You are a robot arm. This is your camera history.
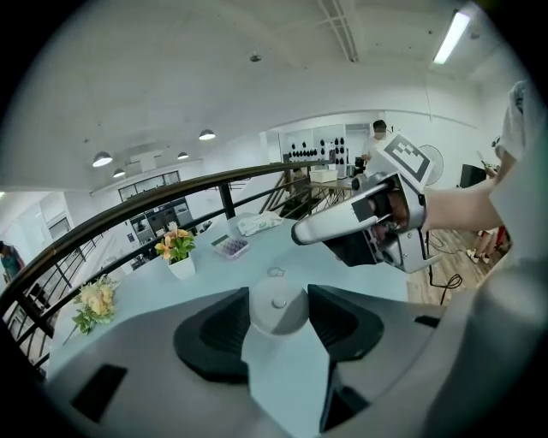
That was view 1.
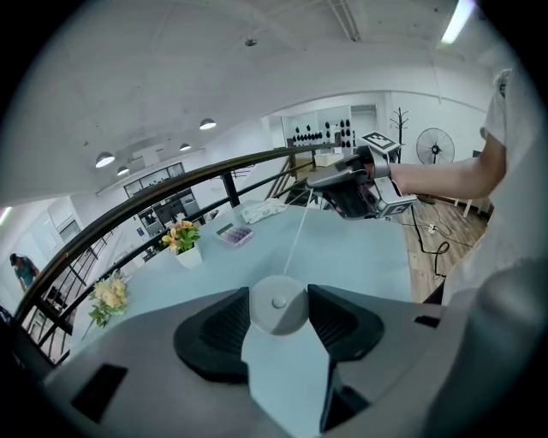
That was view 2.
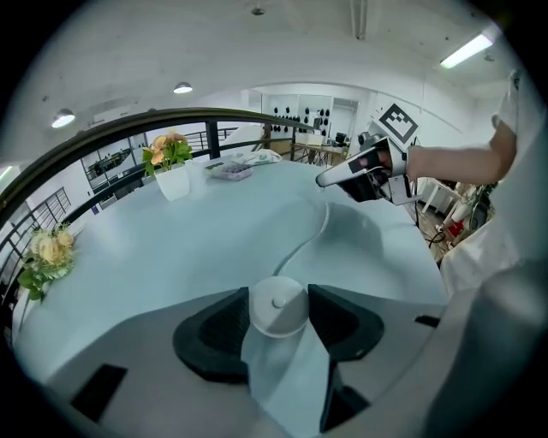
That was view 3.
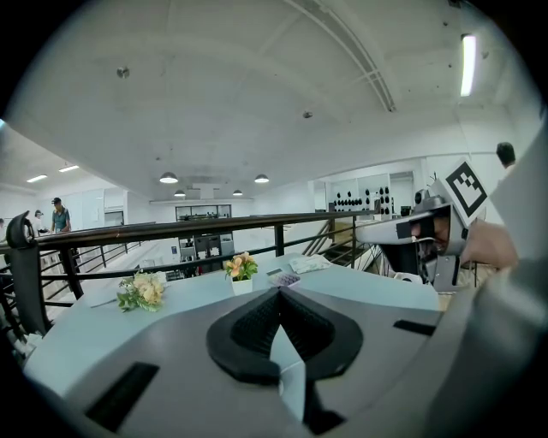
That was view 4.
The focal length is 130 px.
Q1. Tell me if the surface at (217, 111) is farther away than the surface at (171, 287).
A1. yes

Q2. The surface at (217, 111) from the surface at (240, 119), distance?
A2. 0.57 m

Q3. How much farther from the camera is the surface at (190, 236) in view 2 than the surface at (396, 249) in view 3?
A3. 0.17 m

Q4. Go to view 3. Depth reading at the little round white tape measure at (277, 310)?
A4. 0.09 m

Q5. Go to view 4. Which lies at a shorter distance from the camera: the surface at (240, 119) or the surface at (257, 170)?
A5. the surface at (240, 119)

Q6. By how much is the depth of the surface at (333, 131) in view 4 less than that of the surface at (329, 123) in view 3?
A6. 0.71 m

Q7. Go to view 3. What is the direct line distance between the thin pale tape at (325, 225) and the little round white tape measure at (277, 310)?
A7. 0.15 m

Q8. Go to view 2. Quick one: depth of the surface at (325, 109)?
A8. 3.31 m

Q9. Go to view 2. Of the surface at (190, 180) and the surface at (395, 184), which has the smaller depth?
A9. the surface at (395, 184)

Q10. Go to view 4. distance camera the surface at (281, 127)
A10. 2.99 m

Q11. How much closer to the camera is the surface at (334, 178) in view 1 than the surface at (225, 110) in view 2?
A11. 1.49 m

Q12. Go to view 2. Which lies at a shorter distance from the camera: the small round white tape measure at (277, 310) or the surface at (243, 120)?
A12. the small round white tape measure at (277, 310)

